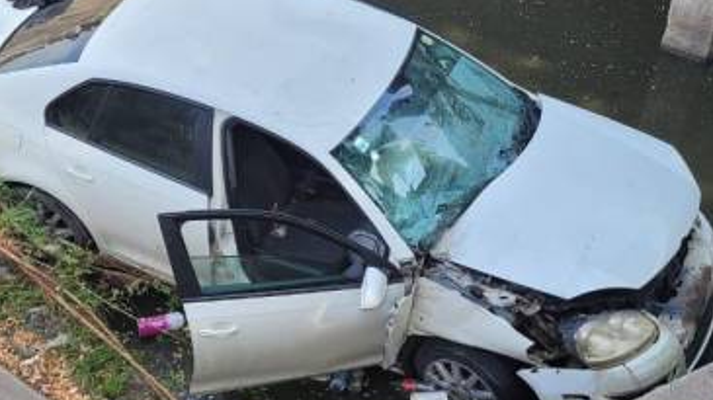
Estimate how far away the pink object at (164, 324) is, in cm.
571.5
